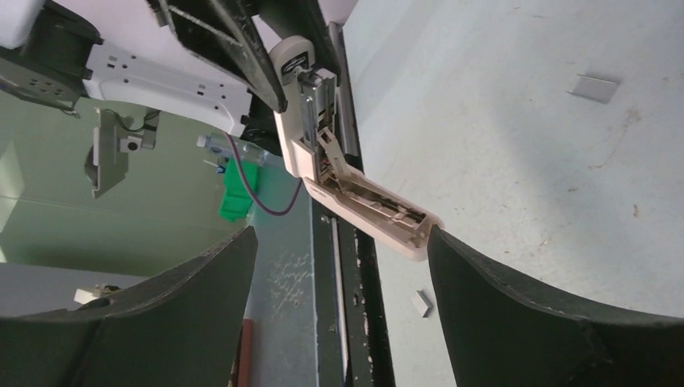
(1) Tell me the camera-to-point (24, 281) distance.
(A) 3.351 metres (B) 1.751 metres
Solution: B
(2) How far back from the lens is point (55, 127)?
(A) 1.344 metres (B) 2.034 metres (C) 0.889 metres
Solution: A
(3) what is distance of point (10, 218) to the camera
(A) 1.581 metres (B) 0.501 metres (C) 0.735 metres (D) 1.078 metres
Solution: A
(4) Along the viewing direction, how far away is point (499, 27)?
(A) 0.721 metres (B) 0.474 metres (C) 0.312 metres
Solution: C
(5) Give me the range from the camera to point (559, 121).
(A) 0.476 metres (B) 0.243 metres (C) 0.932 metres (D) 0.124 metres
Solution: B
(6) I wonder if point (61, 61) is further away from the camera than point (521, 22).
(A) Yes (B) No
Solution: A
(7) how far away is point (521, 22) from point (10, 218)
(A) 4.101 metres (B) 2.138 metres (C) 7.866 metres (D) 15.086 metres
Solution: B
